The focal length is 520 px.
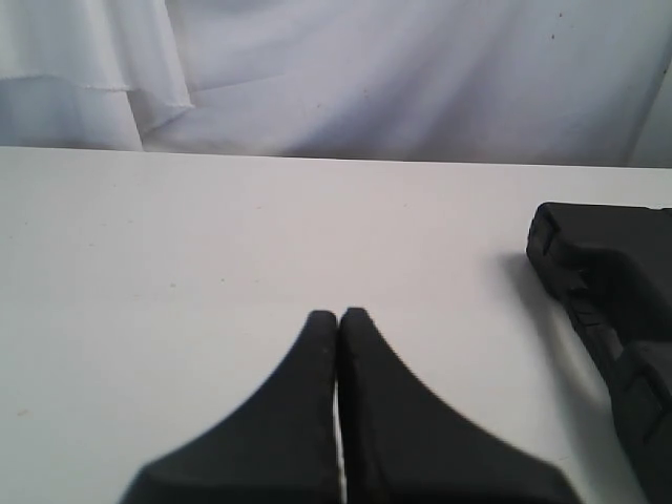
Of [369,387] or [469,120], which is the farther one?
[469,120]

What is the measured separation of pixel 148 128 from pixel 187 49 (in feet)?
0.510

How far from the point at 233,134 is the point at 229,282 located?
0.444 m

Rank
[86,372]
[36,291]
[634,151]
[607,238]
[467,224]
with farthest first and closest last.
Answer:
[634,151] > [467,224] > [36,291] > [607,238] > [86,372]

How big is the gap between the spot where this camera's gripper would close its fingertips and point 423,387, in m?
0.039

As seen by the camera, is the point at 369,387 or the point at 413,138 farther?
the point at 413,138

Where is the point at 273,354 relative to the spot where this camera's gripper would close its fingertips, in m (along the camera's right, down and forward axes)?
(-0.046, 0.061, 0.262)

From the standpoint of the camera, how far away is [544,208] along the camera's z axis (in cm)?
46.4

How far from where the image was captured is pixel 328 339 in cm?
9.9

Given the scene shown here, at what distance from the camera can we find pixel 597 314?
0.373 metres

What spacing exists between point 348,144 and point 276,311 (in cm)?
47.7

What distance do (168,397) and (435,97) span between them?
2.067 feet

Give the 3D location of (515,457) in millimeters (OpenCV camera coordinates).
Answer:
(21, 27, 61)

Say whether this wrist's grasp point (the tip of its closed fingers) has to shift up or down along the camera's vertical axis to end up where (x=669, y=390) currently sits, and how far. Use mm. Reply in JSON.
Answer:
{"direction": "down", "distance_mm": 53}

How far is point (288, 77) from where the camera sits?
0.792m

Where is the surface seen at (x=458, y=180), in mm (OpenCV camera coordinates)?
(154, -60, 640)

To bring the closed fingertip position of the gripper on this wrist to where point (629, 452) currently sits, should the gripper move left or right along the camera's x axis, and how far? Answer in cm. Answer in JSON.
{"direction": "right", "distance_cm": 16.8}

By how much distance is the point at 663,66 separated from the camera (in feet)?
2.658

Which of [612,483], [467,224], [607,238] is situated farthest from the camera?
[467,224]

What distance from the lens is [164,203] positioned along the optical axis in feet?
1.907

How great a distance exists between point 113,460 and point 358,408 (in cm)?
28.8

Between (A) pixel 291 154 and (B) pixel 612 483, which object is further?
(A) pixel 291 154

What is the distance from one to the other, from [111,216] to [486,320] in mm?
395

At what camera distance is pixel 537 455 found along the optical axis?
0.314 meters

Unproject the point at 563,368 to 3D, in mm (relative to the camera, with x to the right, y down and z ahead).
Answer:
(165, 100, 374)

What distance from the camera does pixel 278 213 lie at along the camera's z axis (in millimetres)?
563

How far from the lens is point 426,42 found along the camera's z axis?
0.775m
